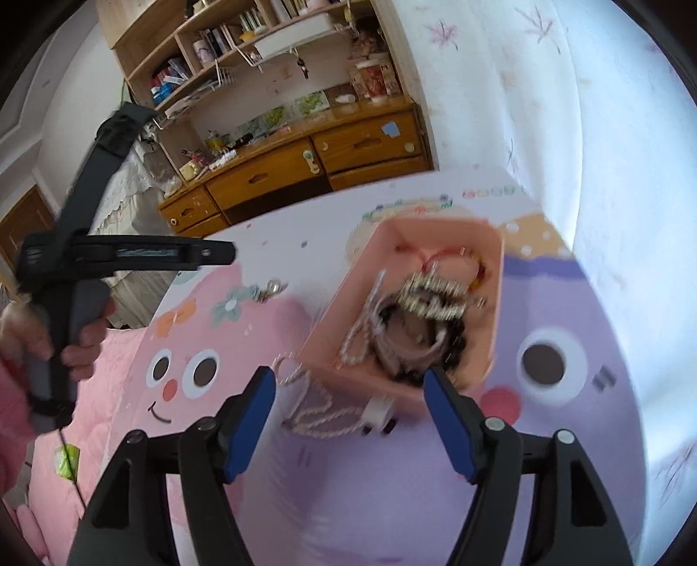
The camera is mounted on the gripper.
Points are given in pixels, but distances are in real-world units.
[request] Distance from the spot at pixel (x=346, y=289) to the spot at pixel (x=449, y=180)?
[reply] I get 28.7 centimetres.
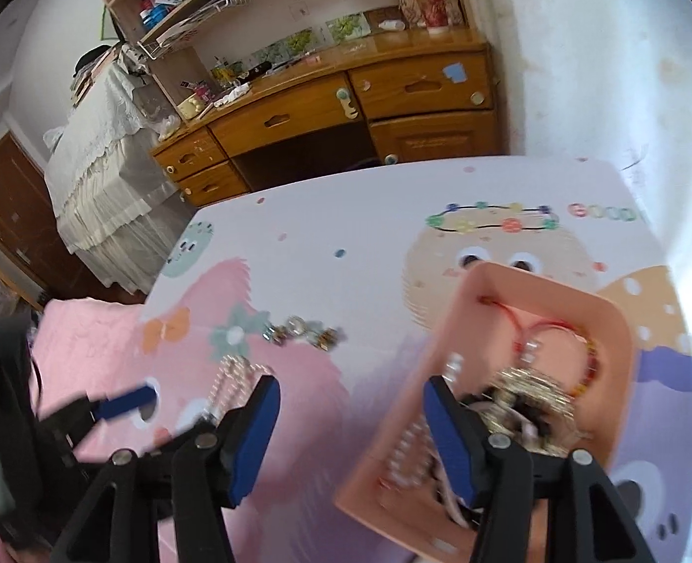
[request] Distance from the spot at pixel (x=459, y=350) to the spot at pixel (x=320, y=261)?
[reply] I get 17.0 centimetres.
